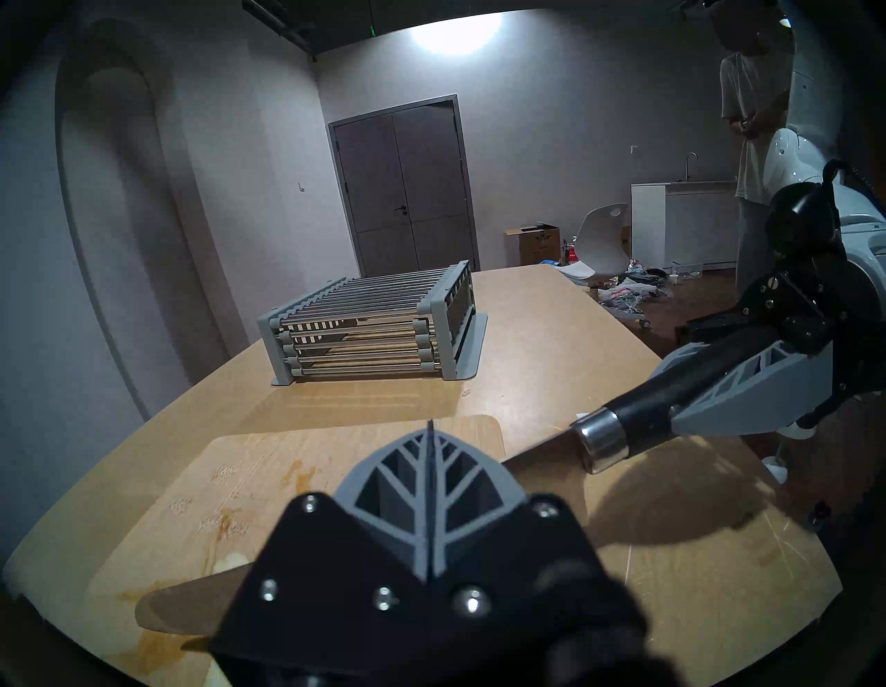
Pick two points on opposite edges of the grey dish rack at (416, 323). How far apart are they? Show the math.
Real size ≈ 31.4 cm
Edge pixels: (266, 348), (486, 316)
Apparent size = √((486 − 266)² + (348 − 316)²) = 222 px
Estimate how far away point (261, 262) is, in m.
2.097
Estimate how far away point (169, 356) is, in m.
1.536
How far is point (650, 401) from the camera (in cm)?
11.7
